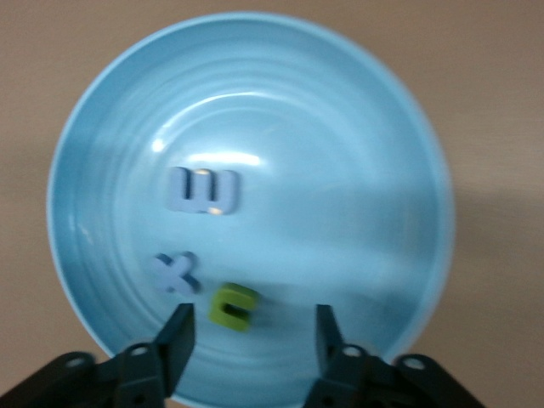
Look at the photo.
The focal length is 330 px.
Input: Range to the blue plate at (408, 170)?
Output: Somewhere near 15.8 cm.
Input: Which one is farther, camera-wise: the spot at pixel (8, 230) or the spot at pixel (113, 372)?
Output: The spot at pixel (8, 230) is the farther one.
Input: What's the camera's distance to the spot at pixel (349, 287)?
Output: Estimated at 17.7 cm.
